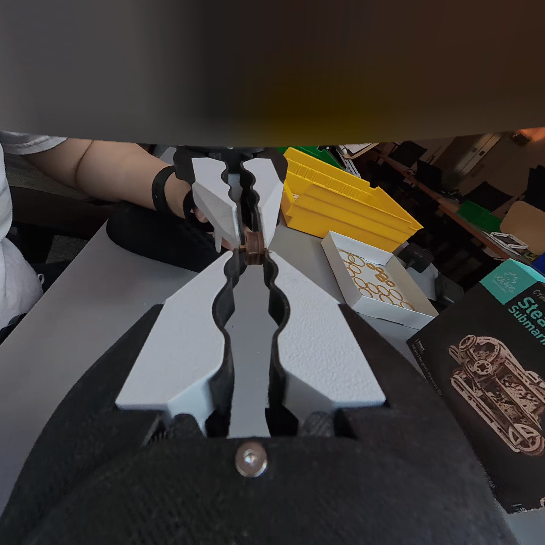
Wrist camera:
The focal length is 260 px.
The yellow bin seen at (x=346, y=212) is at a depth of 53.2 cm.
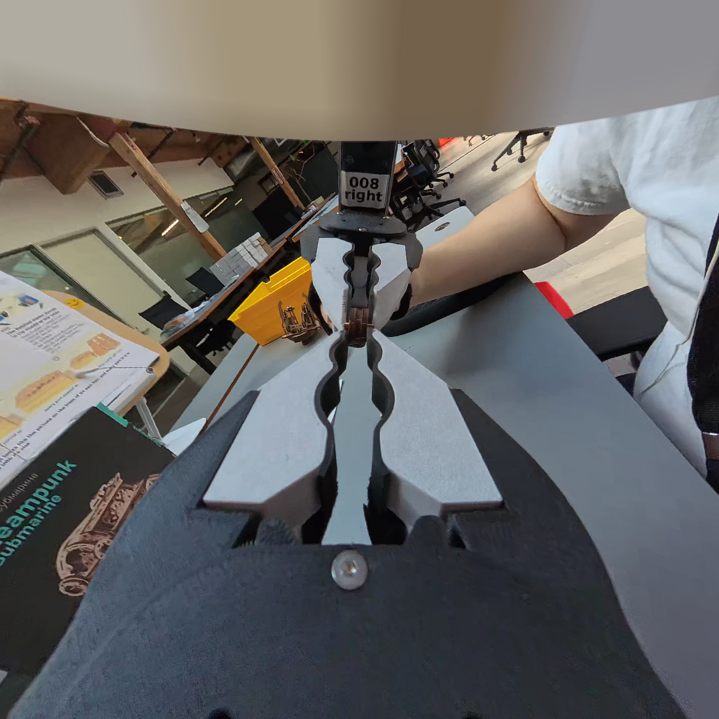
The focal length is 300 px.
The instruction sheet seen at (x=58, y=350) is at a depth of 46.8 cm.
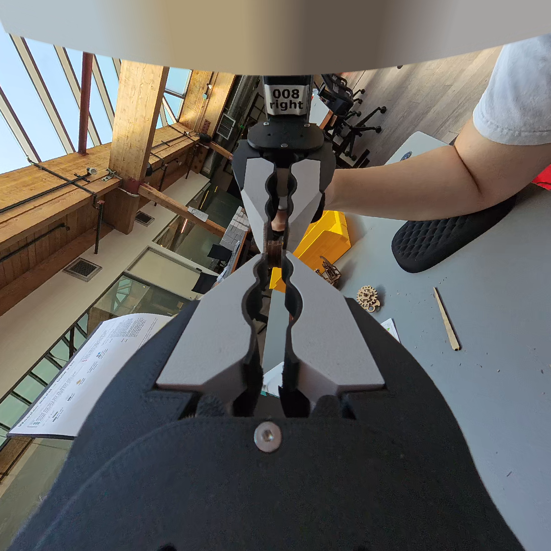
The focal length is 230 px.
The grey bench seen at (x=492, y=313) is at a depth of 28.7 cm.
